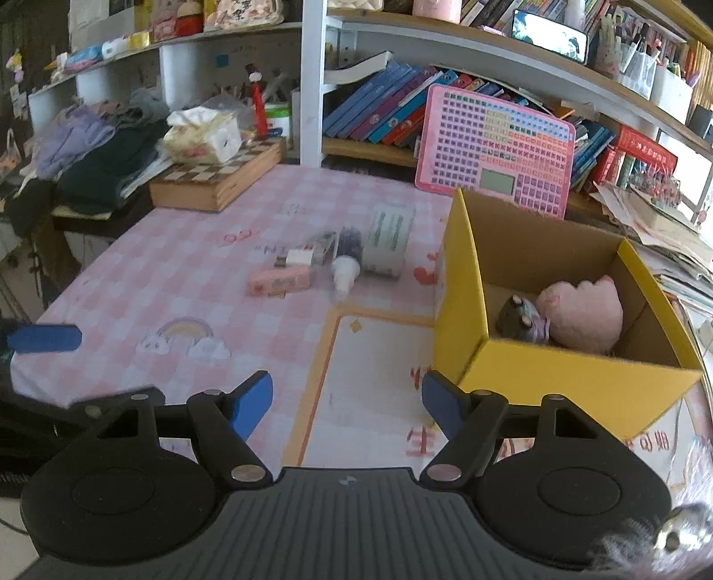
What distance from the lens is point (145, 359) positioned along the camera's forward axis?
283mm

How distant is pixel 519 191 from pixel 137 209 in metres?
0.708

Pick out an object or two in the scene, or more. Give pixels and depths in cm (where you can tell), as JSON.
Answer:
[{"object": "pink plush", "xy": [578, 312], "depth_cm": 29.2}, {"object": "pink eraser-like block", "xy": [279, 281], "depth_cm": 35.7}, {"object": "white-capped bottle", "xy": [346, 262], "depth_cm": 36.6}, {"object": "yellow cardboard box", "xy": [464, 303]}, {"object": "small grey toy", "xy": [518, 319], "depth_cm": 29.9}, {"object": "tape roll", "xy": [387, 237], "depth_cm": 34.7}]

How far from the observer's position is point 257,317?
337 millimetres

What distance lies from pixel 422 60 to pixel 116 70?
3.300ft

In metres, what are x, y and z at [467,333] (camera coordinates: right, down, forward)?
(0.081, 0.024, 0.209)

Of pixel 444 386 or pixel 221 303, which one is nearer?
pixel 444 386

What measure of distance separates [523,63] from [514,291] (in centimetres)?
52.7

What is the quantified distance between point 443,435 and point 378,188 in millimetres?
462

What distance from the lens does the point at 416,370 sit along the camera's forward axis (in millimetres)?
301

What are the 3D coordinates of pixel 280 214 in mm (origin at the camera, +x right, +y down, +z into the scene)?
(-99, -128, 498)

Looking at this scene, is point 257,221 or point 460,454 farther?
point 257,221

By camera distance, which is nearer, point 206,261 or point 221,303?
point 221,303

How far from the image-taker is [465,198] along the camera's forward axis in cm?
33.4

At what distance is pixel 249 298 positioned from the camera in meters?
0.356

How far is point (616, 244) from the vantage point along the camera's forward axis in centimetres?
31.1

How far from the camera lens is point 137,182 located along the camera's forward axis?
50.1cm

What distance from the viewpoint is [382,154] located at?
0.636 metres
